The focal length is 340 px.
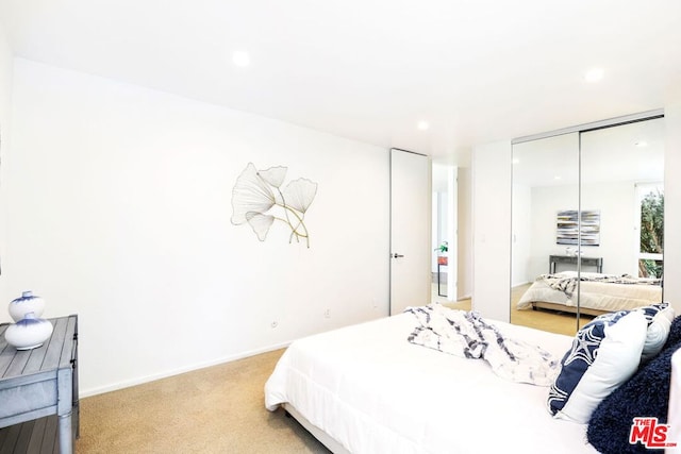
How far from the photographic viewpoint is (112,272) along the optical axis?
2646mm

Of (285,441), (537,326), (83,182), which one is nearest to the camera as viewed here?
(285,441)

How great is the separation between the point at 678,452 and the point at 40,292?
333 centimetres

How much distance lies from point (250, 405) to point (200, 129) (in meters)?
2.37

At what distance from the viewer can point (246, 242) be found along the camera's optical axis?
3.37 m

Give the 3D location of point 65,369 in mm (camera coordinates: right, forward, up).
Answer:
(-1106, 1353, -573)

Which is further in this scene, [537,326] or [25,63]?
[537,326]

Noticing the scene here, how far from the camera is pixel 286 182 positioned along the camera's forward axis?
3.67m

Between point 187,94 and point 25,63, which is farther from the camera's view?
point 187,94

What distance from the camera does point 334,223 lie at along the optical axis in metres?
4.10

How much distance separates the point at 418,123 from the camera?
367 centimetres

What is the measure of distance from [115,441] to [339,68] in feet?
9.29

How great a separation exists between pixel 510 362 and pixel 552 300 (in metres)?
2.62

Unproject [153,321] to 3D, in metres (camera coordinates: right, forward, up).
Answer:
(-1.57, 2.83, -0.80)

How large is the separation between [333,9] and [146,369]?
3003 mm

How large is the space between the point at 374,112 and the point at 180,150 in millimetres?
1841

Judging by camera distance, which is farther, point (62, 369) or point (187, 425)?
point (187, 425)

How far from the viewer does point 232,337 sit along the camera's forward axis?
3266 millimetres

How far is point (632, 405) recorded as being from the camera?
41.3 inches

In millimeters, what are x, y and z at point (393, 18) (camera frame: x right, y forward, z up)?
(296, 1890, 1171)

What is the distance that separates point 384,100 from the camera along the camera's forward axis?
120 inches

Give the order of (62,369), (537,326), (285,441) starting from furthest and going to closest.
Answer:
(537,326) → (285,441) → (62,369)

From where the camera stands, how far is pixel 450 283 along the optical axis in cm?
585
